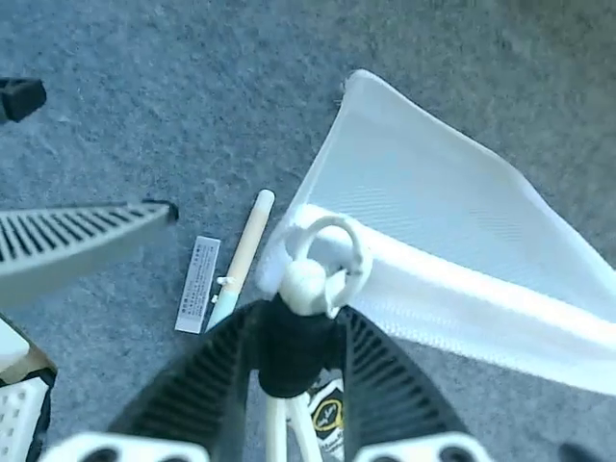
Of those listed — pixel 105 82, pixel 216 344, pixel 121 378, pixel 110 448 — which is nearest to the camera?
pixel 110 448

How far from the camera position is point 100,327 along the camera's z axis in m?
0.28

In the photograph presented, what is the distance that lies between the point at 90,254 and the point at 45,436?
0.666 ft

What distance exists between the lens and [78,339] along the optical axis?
27.4 centimetres

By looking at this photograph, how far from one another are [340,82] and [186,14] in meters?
0.12

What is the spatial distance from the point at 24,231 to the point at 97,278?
6.39 inches

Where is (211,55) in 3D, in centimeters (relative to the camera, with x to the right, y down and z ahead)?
(-7.6, -12.4, 30.8)

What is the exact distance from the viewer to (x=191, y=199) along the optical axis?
29.2cm

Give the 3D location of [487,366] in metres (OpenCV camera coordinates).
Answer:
(0.112, 0.090, 0.290)

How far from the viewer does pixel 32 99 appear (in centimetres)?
17.4

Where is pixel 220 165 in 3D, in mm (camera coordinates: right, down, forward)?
(-67, -46, 297)

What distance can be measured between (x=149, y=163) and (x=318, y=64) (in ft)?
0.45

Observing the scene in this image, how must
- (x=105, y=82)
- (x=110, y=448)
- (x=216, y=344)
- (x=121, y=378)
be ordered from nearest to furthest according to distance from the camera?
(x=110, y=448)
(x=216, y=344)
(x=121, y=378)
(x=105, y=82)

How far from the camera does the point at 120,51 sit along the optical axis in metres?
0.30

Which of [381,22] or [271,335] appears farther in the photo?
[381,22]

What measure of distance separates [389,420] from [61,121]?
0.30 metres

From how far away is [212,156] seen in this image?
0.975 feet

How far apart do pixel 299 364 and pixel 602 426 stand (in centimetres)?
27.7

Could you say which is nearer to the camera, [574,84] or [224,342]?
[224,342]

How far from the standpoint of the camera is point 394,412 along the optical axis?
0.283 feet

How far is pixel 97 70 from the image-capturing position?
0.30 m

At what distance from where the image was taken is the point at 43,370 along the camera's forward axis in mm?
271
